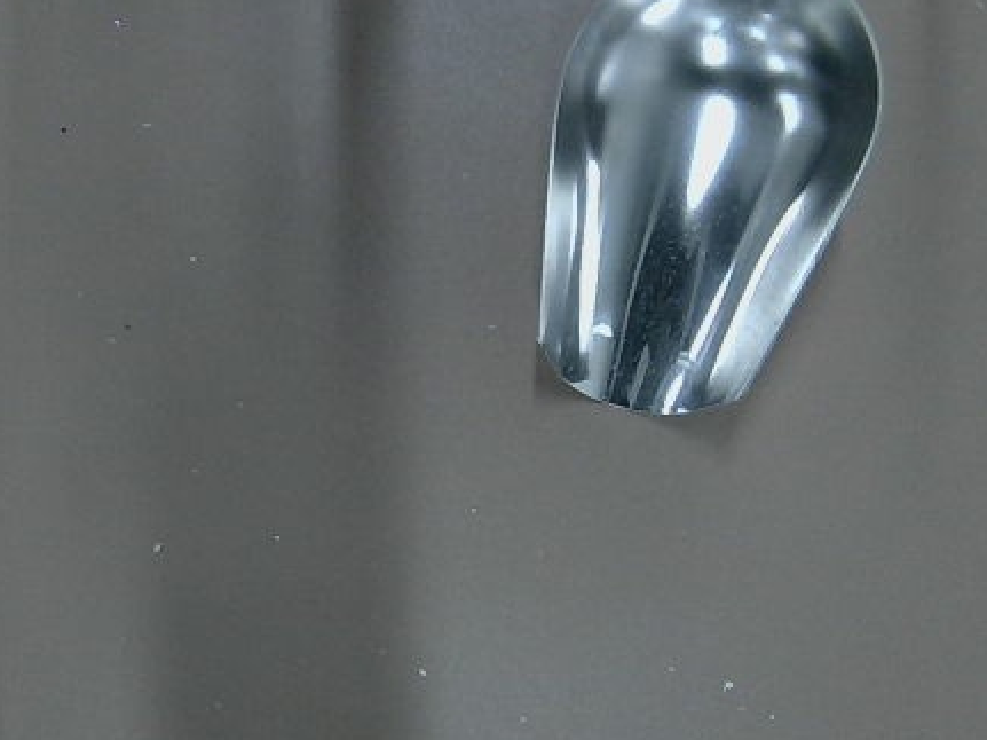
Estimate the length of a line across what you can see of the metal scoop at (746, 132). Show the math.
Actual size ≈ 9.6 cm
Opposite edges: (572, 54), (856, 182)
Size in pixels = sqrt((856 - 572)^2 + (182 - 54)^2) = 312 px
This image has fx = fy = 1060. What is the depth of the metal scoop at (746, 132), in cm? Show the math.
Distance = focal length * actual size / size in pixels = 1060 * 9.6 / 312 = 32.6 cm
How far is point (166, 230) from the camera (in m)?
0.38
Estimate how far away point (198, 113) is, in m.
0.38
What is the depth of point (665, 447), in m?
0.36
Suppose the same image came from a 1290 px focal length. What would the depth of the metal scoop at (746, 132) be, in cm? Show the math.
Distance = focal length * actual size / size in pixels = 1290 * 9.6 / 312 = 39.7 cm
